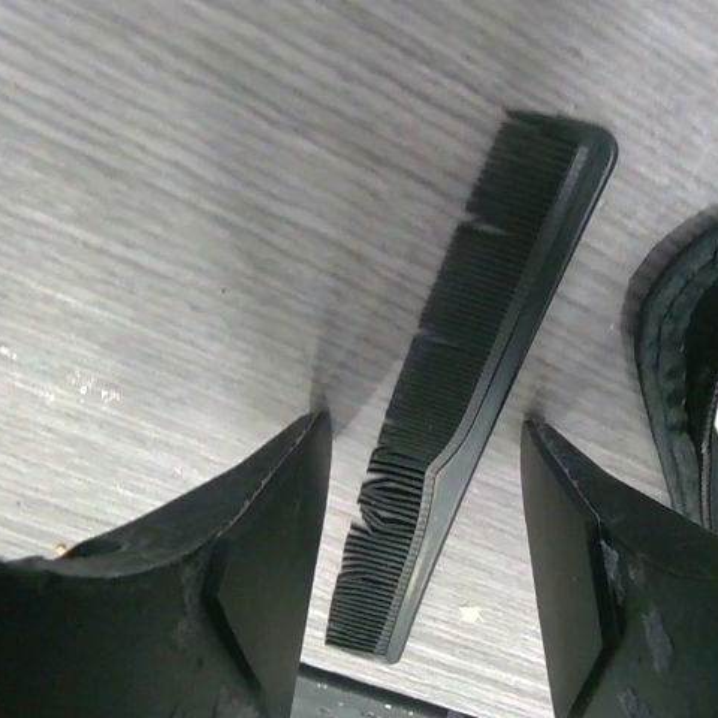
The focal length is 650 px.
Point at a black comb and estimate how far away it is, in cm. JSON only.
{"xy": [552, 156], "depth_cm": 11.2}
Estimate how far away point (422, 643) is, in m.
0.20
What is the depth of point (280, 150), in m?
0.11
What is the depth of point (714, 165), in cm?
11.3
